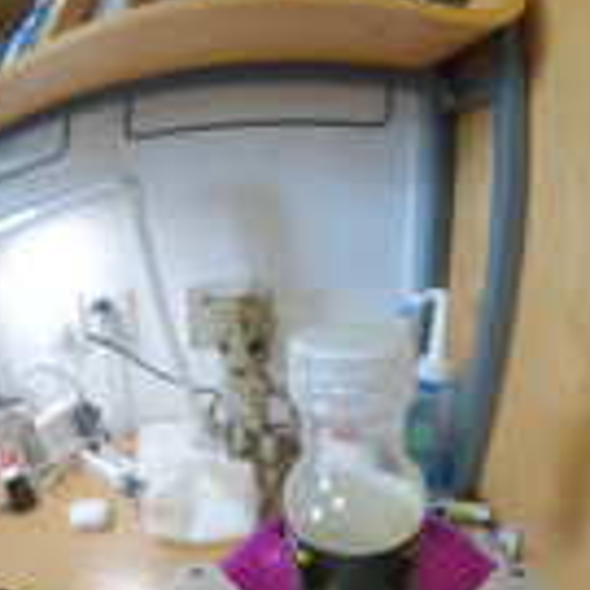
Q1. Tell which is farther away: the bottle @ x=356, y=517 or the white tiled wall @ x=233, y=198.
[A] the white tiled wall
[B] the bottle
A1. [A]

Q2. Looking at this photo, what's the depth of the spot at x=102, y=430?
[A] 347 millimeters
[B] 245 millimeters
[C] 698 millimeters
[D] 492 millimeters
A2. [D]

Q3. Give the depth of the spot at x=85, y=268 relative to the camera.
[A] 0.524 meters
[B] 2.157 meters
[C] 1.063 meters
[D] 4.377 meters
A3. [A]

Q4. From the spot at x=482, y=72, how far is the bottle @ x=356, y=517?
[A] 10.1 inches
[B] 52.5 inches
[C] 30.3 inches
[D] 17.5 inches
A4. [D]

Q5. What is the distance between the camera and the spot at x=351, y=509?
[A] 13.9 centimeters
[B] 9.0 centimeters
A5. [B]

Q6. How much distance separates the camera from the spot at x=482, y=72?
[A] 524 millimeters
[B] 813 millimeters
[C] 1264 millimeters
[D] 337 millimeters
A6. [D]

